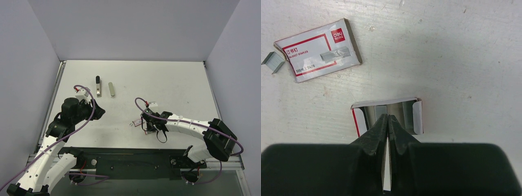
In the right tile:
> Robot, how far forward along the gripper's axis is the loose staple strip at pixel 272,61 from your fingertips (millimetres)? Number only.
43
> distance left right from fingers to the open red-and-white staple tray at pixel 397,112 (millimetres)? Number only. Use signs: + is right.
10
> From the tips of the fingers, how far forward along the approach axis is the open red-and-white staple tray at pixel 397,112 (millimetres)? Number only.
13
